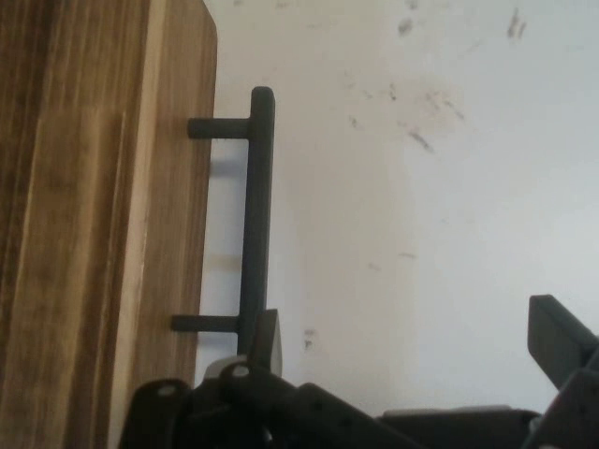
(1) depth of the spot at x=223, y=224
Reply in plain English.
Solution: Looks like 425mm.
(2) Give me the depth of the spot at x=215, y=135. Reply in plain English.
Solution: Roughly 371mm from the viewpoint.
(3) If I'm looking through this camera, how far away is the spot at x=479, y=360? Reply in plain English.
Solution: 380mm or so.
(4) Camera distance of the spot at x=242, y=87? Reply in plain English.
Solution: Close to 446mm.
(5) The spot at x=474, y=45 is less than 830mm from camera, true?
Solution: Yes
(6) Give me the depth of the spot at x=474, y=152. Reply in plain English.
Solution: Estimated at 410mm.
